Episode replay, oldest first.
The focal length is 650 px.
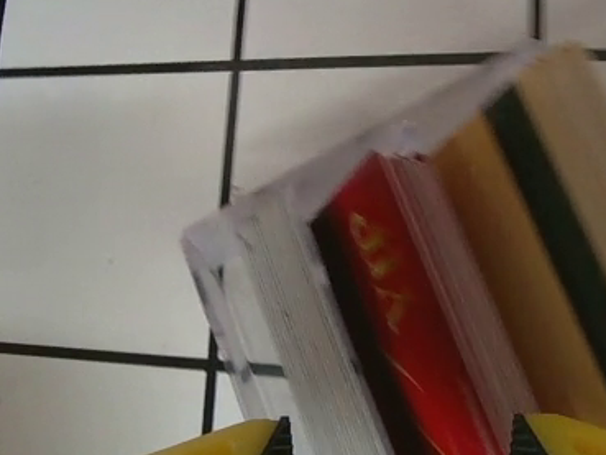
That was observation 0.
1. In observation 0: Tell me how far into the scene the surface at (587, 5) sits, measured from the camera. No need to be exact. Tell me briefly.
About 19 centimeters from the camera.
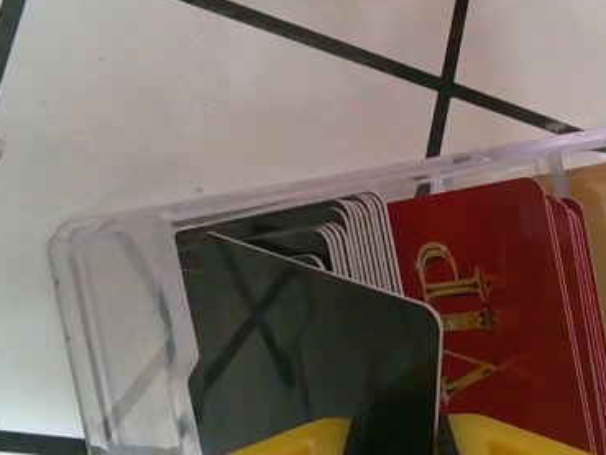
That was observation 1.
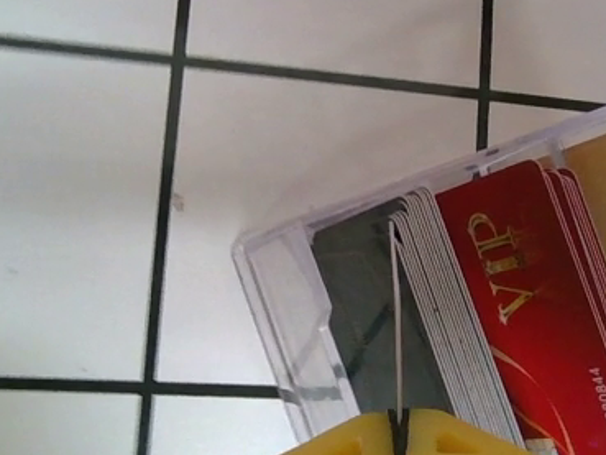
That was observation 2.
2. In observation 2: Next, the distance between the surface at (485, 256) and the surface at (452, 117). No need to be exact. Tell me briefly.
Somewhere around 7 centimeters.
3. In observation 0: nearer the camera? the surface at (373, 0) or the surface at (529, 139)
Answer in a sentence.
The nearer one is the surface at (529, 139).
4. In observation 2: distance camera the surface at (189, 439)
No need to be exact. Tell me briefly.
20 centimeters from the camera.
